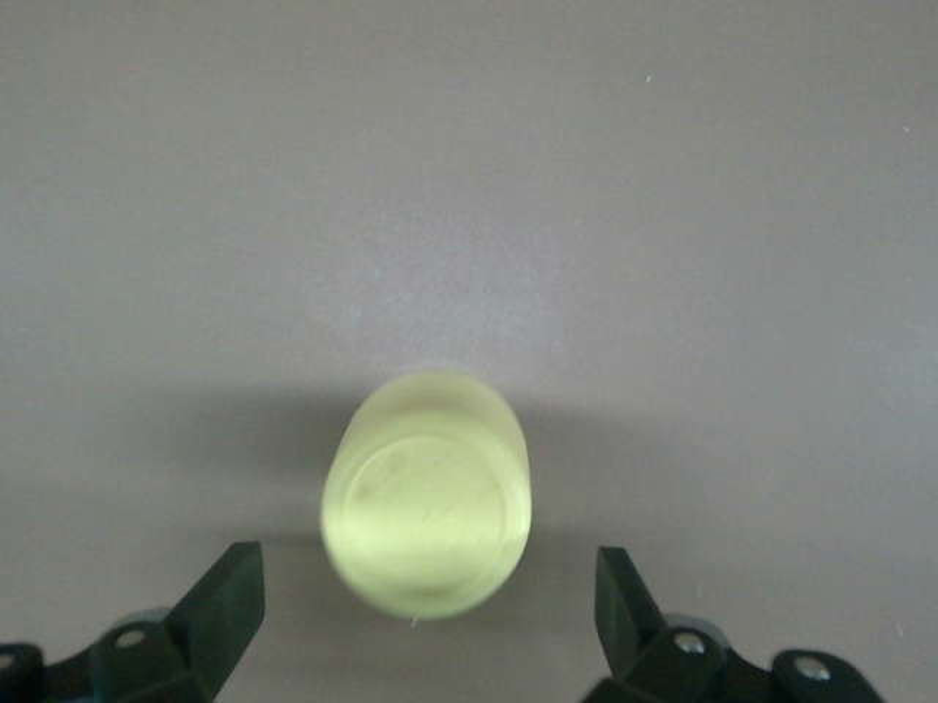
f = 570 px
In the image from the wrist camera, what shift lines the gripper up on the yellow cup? 0 cm left / 3 cm up
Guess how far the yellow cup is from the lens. 15 cm
